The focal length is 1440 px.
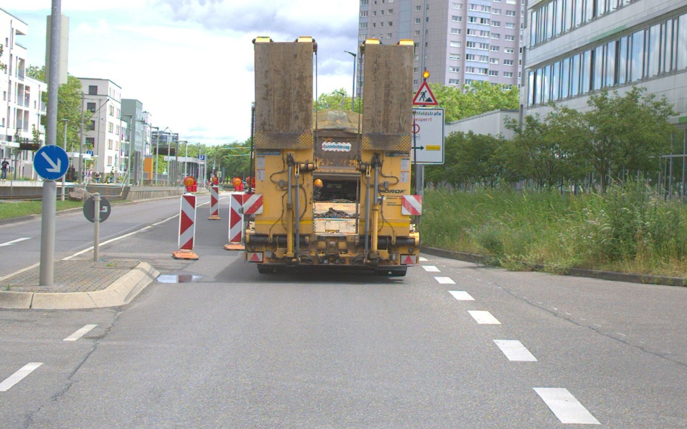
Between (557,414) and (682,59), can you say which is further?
(682,59)

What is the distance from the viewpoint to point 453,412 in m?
9.56

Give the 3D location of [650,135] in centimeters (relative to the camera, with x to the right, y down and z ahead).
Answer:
(708, -181, 3328)

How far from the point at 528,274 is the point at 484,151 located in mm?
28530

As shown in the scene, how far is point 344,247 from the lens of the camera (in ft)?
67.5

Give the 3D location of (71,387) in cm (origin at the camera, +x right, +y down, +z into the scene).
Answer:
(-197, 125, 1045)

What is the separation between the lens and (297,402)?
32.3 feet

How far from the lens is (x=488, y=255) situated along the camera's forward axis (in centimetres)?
2684

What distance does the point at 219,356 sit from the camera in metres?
12.3

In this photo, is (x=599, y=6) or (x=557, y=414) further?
(x=599, y=6)

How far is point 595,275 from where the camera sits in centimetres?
2296

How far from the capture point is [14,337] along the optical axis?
13.4 metres

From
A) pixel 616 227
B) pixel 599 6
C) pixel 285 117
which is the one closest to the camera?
pixel 285 117

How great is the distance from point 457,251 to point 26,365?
59.3 feet

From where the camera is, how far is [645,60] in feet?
190

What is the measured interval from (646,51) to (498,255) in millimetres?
34404

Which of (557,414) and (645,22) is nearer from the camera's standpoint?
(557,414)

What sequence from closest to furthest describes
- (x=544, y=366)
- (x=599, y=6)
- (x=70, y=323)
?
(x=544, y=366) → (x=70, y=323) → (x=599, y=6)

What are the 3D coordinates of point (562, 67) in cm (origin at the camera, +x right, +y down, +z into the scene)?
(1124, -752, 7397)

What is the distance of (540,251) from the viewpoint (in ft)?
81.8

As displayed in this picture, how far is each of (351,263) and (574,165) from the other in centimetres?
2320

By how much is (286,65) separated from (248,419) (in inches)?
450

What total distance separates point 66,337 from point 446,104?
29.0 m
